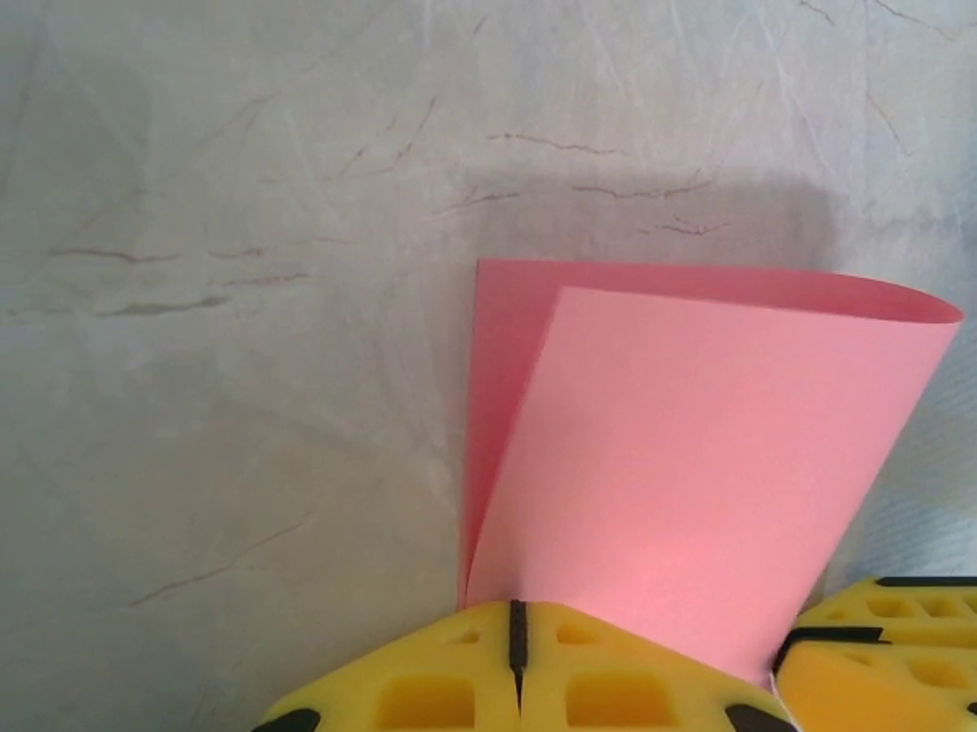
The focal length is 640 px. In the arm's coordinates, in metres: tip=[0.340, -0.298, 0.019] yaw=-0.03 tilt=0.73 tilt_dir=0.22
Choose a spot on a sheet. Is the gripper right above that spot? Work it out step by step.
Sheet: at (701, 458)
Spot straight below the gripper: (509, 630)
Offset right in the picture ≈ 0.035 m
Offset up in the picture ≈ 0.020 m
Picture right, in the arm's axes = (cos(yaw), sin(yaw)) = (cos(-0.03), sin(-0.03)) = (1.000, -0.030)
Picture up, in the arm's axes = (-sin(yaw), cos(yaw)) = (0.030, 1.000)
Move = offset right × picture right + offset up × picture up = 0.035 × (1.000, -0.030) + 0.020 × (0.030, 1.000) = (0.036, 0.019) m
Goal = tip + move = (0.340, -0.298) + (0.036, 0.019) = (0.376, -0.279) m
Distance to move = √(0.036² + 0.019²) = 0.041 m
Lined up (within 0.02 m)? 0.041 ≥ 0.02, so no
